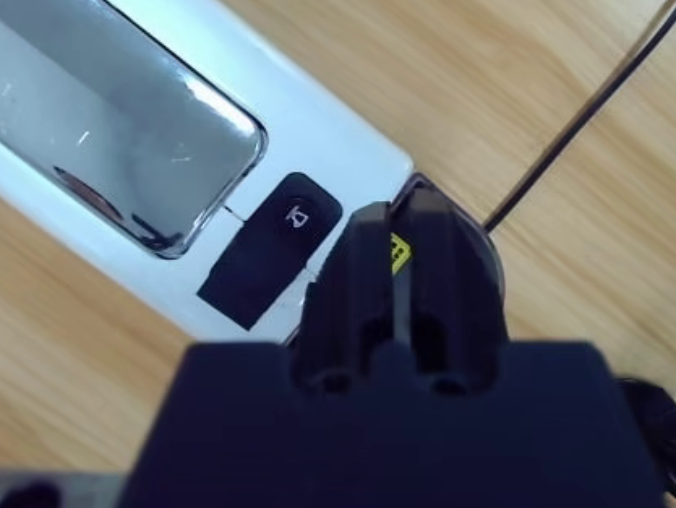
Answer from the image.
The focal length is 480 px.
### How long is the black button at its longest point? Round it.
About 5 centimeters.

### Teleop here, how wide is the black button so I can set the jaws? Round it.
About 2 centimeters, judging by the image.

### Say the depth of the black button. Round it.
I'd estimate 14 centimeters.

